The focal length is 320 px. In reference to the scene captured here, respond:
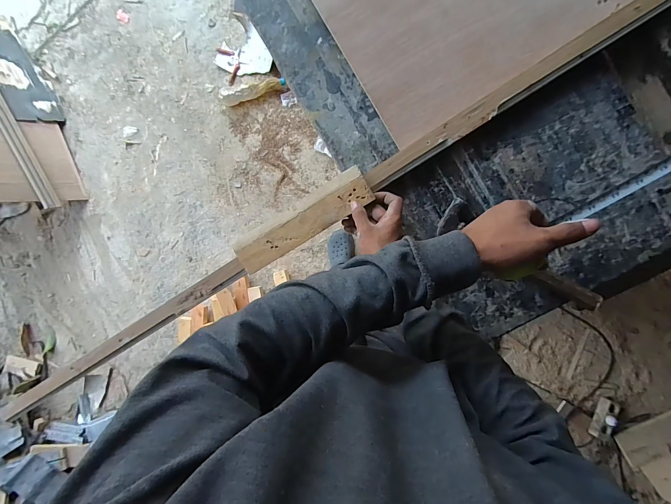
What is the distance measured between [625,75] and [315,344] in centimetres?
66.0

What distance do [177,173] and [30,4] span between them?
1.35 metres

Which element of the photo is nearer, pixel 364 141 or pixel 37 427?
pixel 364 141

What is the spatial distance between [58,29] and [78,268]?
1321 millimetres

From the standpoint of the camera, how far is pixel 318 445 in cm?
22.0

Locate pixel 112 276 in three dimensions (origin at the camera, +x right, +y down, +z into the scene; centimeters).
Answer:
(-118.4, 12.8, 169.8)

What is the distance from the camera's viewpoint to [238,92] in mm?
1530

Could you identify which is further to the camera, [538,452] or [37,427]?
[37,427]

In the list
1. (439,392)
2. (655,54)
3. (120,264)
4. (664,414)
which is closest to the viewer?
(439,392)

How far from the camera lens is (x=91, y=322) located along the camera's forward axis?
5.668ft

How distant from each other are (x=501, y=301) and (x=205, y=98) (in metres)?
1.69

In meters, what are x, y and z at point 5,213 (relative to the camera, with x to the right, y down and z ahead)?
(-1.851, -0.218, 1.790)

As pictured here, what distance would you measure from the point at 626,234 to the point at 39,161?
2238 mm

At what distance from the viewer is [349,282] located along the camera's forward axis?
12.32 inches

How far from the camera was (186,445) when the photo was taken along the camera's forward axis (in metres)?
0.21

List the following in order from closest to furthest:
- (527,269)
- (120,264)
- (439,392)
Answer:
(439,392) < (527,269) < (120,264)

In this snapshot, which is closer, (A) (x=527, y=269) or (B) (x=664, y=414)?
(A) (x=527, y=269)

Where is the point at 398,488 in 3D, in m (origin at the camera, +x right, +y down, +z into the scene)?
(0.041, 0.156, 0.211)

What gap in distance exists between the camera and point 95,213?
66.83 inches

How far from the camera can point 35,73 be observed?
1.73 meters

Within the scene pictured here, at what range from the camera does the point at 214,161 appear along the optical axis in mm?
1626

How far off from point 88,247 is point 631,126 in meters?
2.17

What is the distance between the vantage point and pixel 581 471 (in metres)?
0.29
